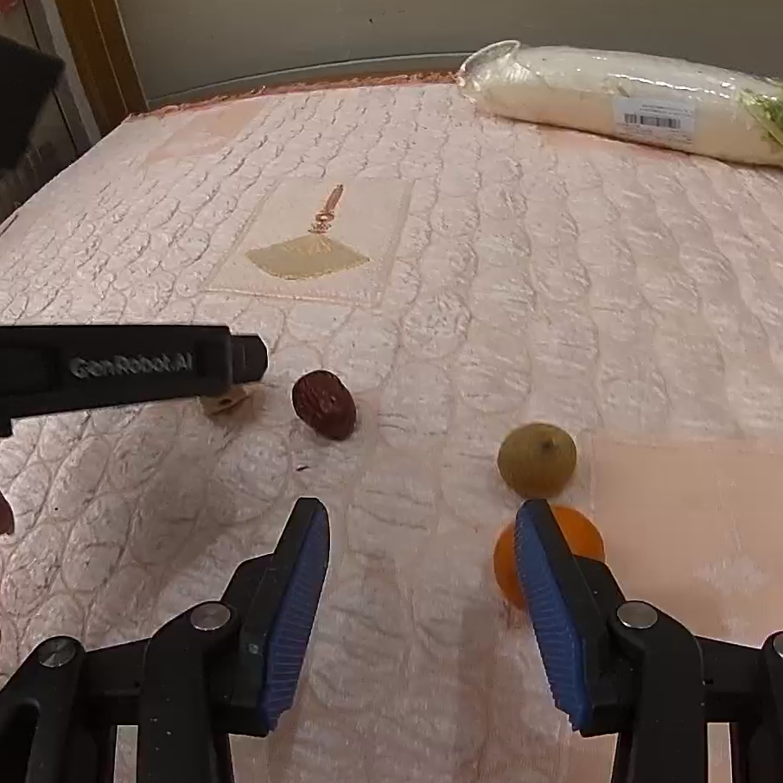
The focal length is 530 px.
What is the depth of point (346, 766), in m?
0.118
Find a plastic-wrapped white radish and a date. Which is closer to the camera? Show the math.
Plastic-wrapped white radish: pixel (660, 112), depth ≈ 30.8 cm
Date: pixel (325, 404), depth ≈ 19.3 cm
Compare the depths: 19.3 < 30.8
Closer: date
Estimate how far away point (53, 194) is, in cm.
45.7
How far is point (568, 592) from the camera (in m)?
0.082
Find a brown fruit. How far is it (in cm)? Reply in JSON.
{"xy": [537, 458], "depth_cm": 16.1}
